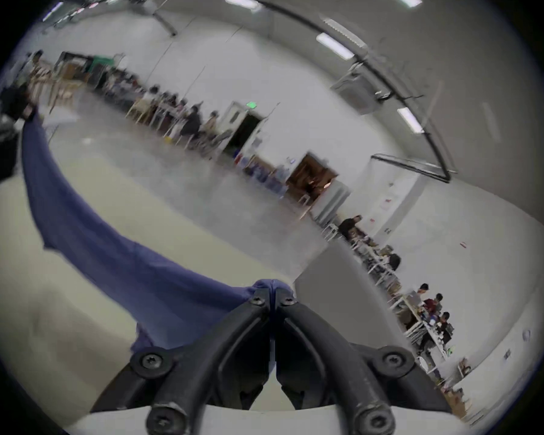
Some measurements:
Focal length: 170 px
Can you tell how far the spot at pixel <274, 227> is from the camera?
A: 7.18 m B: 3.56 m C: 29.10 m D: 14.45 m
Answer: B
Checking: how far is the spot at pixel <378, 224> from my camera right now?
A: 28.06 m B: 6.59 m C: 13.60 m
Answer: B
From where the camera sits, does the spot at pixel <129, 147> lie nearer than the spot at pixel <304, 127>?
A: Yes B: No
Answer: A
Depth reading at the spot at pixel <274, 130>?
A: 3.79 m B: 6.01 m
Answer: B
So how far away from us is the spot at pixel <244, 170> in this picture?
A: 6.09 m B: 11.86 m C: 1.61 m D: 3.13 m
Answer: A
